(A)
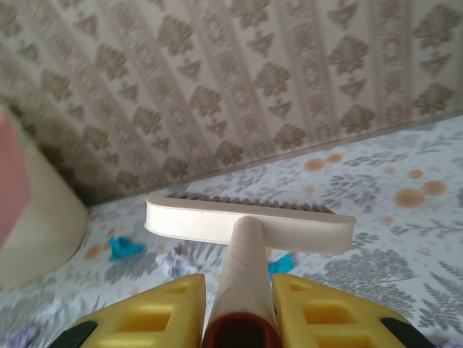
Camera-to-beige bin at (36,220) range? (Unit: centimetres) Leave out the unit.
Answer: 57.1
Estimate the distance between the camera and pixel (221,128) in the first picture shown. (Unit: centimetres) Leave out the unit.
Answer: 63.9
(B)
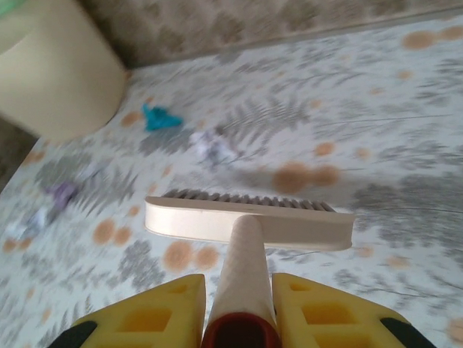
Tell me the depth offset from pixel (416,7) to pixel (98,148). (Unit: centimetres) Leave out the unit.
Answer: 13.0
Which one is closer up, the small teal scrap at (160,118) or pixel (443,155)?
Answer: pixel (443,155)
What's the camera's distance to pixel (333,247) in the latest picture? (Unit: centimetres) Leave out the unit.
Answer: 20.1
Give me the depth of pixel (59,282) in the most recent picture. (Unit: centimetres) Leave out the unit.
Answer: 42.5
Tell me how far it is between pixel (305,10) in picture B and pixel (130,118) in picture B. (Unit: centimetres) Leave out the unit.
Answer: 37.8
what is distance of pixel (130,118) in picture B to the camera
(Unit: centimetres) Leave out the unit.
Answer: 58.1
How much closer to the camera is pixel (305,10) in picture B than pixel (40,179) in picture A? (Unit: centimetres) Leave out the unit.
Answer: 10.6
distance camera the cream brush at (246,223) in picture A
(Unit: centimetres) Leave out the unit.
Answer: 18.1
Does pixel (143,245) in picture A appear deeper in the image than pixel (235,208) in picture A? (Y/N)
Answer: Y
